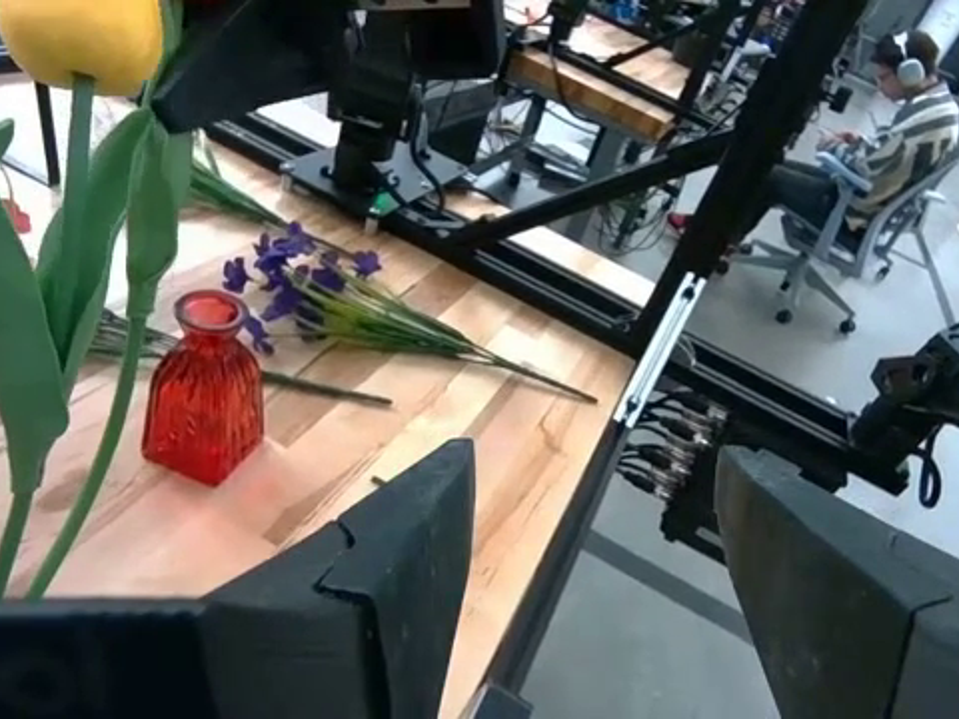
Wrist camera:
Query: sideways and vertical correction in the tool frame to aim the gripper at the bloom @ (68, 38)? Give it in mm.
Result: left: 125 millimeters and up: 76 millimeters
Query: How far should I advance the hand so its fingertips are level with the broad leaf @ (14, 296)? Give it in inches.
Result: 2.9 inches
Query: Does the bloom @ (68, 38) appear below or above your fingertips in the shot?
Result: above
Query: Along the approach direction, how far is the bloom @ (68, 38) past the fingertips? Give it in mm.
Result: 75 millimeters
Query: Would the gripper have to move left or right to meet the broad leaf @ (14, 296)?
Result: left
